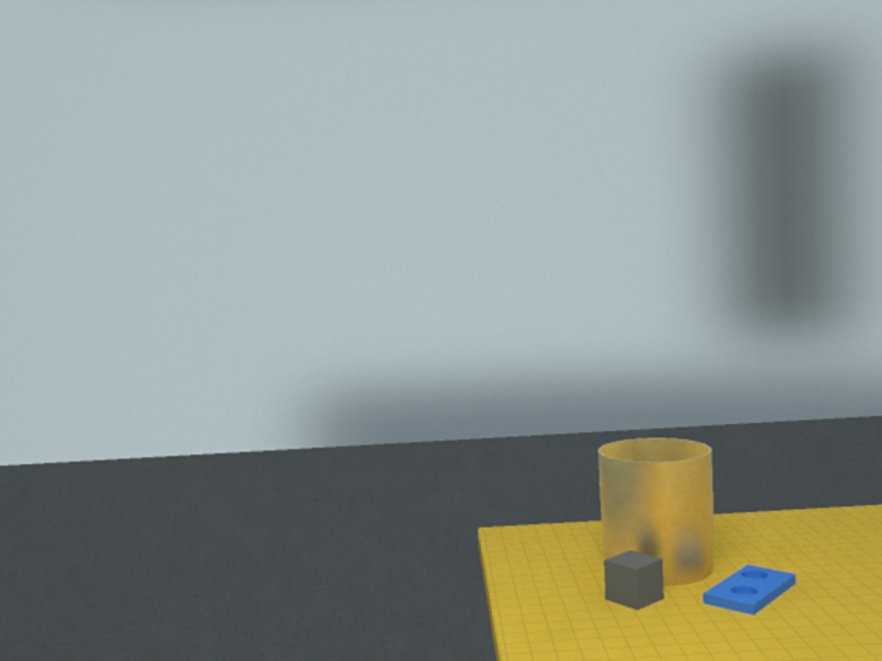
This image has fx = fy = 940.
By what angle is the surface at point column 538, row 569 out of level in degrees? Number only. 0
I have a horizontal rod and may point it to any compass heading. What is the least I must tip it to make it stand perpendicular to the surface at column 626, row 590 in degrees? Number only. 0
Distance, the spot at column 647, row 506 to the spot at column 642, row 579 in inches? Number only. 3.1
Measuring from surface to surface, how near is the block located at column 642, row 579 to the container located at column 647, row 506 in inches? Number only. 0.5
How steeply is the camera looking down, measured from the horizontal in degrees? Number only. 5
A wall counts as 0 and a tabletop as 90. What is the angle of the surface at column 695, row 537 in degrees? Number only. 1
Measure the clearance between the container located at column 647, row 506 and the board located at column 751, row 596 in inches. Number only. 1.1
